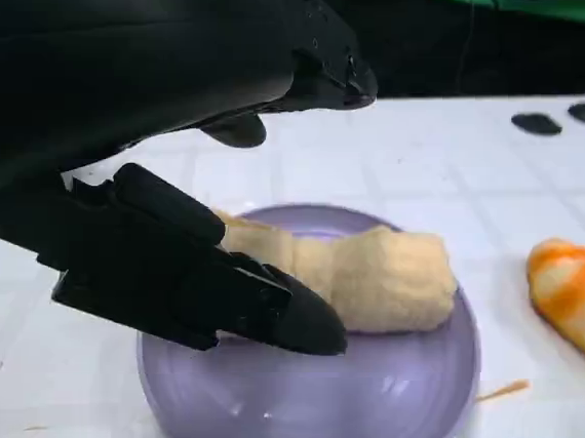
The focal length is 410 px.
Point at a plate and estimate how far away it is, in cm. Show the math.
Position in the image: (398, 386)
Edges: (151, 407), (479, 359)
Size in the image = √((479 − 151)² + (407 − 359)²) = 331 px
Physical size ≈ 16.8 cm
Distance = focal length × physical size ÷ size in the image = 410 × 16.8 ÷ 331 = 20.8 cm
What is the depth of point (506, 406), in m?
0.216
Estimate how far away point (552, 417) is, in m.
0.211
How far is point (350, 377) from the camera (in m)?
0.226
